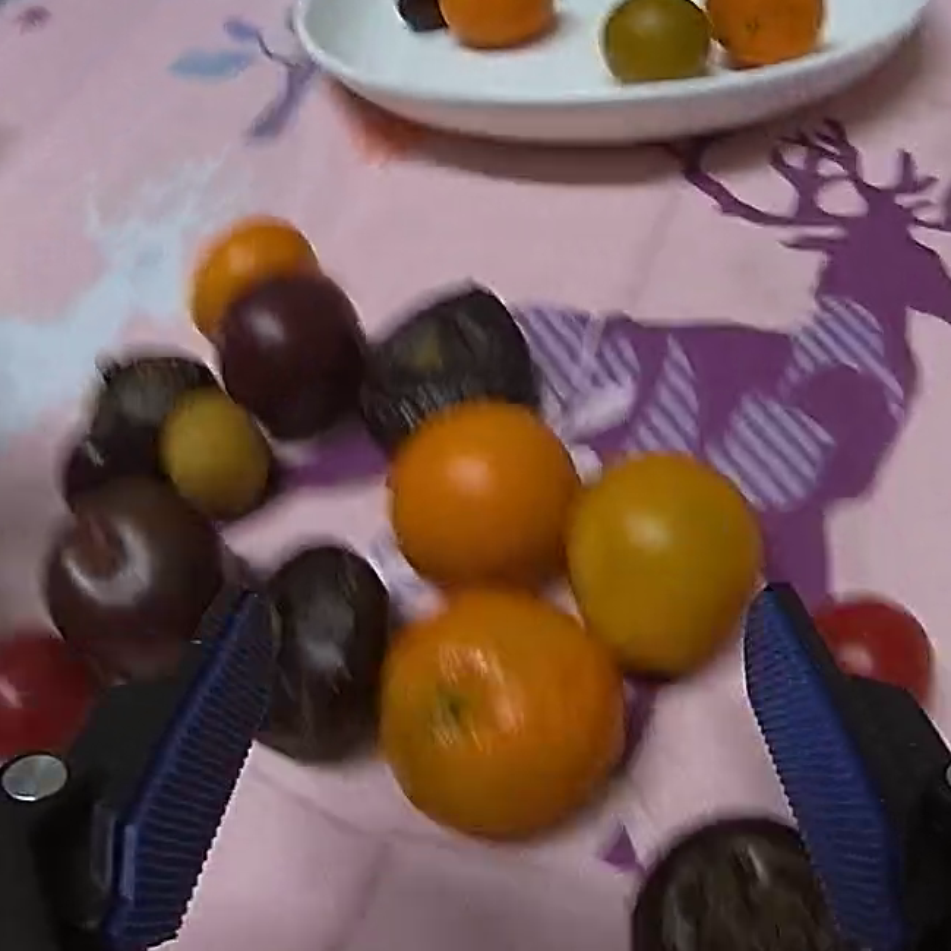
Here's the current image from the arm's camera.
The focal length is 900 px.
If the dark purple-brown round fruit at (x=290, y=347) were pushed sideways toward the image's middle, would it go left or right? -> right
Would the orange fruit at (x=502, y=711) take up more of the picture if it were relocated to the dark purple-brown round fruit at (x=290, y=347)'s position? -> no
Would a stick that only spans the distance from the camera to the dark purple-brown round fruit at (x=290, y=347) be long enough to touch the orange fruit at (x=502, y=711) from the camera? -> yes
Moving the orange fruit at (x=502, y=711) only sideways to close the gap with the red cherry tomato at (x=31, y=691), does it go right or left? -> left
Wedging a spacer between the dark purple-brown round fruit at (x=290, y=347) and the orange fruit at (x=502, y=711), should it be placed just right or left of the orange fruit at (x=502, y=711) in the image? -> left
